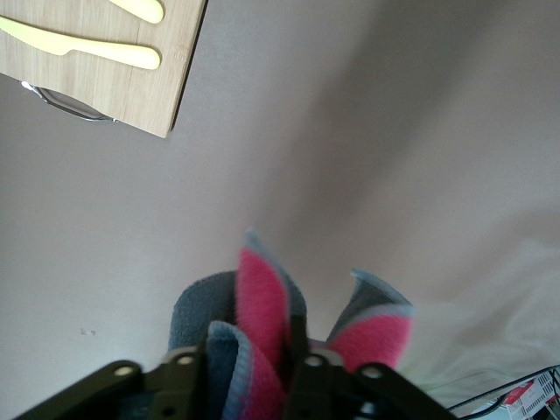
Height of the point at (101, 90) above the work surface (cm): 1.5
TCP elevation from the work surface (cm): 30.3
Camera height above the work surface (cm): 40.5
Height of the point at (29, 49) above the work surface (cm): 1.7
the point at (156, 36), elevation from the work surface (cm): 1.7
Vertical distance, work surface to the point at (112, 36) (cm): 1.7
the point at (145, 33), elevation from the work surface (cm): 1.7
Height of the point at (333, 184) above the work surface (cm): 0.0
